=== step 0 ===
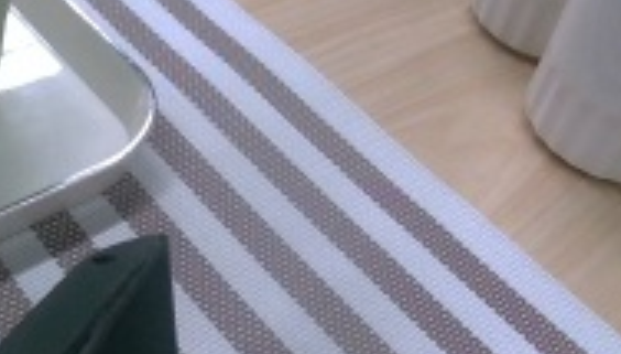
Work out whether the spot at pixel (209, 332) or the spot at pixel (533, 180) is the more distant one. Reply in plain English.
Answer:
Of the spot at pixel (209, 332) and the spot at pixel (533, 180), the one farther from the camera is the spot at pixel (533, 180).
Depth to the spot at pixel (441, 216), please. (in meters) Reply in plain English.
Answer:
The camera sees the spot at pixel (441, 216) at a depth of 0.230 m.
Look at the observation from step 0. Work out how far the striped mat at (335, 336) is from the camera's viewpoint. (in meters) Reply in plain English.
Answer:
The striped mat at (335, 336) appears at a camera distance of 0.193 m.
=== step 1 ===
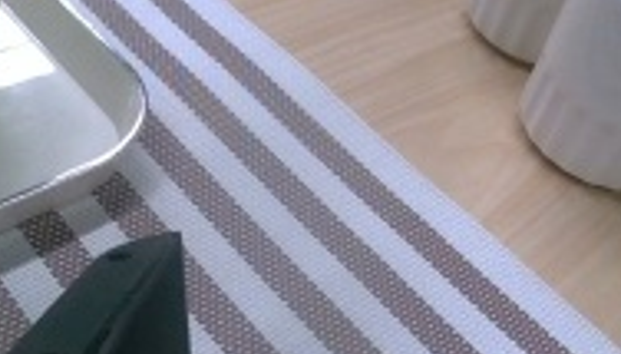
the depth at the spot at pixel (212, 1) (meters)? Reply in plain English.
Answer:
The spot at pixel (212, 1) is at a depth of 0.288 m.
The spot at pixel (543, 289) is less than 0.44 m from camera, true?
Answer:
yes
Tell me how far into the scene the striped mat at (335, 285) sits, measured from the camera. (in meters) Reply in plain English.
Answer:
Seen from the camera, the striped mat at (335, 285) lies at a depth of 0.204 m.
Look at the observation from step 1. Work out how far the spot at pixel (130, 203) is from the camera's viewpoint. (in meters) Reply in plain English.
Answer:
The range from the camera to the spot at pixel (130, 203) is 0.212 m.
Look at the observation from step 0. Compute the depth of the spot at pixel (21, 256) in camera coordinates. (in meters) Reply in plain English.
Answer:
In camera coordinates, the spot at pixel (21, 256) has a depth of 0.196 m.
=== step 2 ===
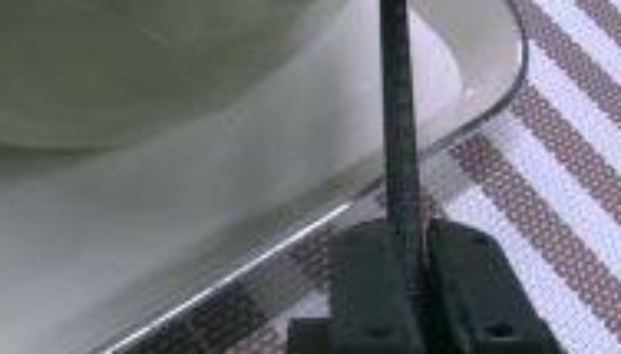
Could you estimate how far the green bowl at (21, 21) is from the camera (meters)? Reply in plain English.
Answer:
The z-distance from the camera to the green bowl at (21, 21) is 0.078 m.
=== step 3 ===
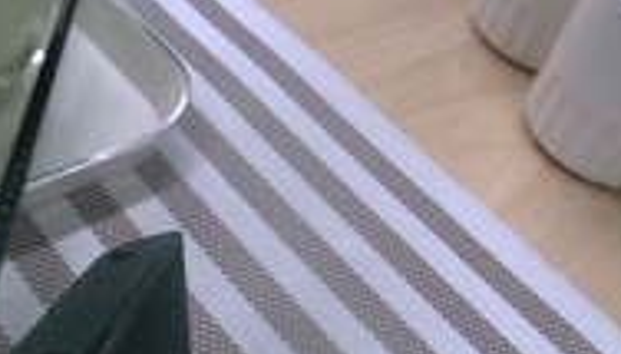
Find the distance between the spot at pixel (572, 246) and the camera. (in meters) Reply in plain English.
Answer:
Seen from the camera, the spot at pixel (572, 246) lies at a depth of 0.246 m.
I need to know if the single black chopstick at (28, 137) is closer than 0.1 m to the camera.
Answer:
no
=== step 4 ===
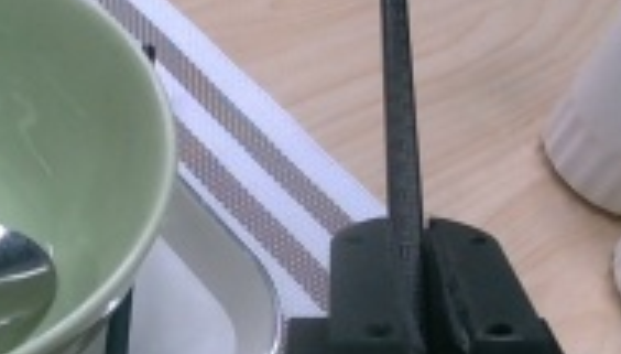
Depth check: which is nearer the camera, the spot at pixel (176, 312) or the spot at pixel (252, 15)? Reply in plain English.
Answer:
For the spot at pixel (176, 312) versus the spot at pixel (252, 15), closer to the camera is the spot at pixel (176, 312).
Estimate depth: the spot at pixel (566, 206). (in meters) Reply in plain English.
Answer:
The spot at pixel (566, 206) lies at roughly 0.281 m from the camera.
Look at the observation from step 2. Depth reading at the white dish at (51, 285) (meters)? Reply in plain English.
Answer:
Seen from the camera, the white dish at (51, 285) lies at a depth of 0.124 m.
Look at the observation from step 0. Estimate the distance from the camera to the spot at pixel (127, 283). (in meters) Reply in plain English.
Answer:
The estimated depth of the spot at pixel (127, 283) from the camera is 0.085 m.
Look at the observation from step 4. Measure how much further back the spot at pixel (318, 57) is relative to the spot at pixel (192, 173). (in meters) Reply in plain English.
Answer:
The range offset of the spot at pixel (318, 57) beyond the spot at pixel (192, 173) is 0.062 m.
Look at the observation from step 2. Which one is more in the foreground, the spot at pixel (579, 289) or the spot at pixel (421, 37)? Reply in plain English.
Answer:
Measured from the camera, the closer of the spot at pixel (579, 289) and the spot at pixel (421, 37) is the spot at pixel (579, 289).
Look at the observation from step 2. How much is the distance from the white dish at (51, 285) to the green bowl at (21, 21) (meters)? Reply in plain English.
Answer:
The direct distance between the white dish at (51, 285) and the green bowl at (21, 21) works out to 0.059 m.
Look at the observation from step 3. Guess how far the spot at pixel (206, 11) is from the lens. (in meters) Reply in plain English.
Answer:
The spot at pixel (206, 11) has a depth from the camera of 0.290 m.
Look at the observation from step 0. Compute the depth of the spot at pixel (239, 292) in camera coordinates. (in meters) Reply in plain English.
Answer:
The camera is separated from the spot at pixel (239, 292) by 0.199 m.
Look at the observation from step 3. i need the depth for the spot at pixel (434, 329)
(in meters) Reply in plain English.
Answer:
From where the picture was taken, the spot at pixel (434, 329) is about 0.207 m away.
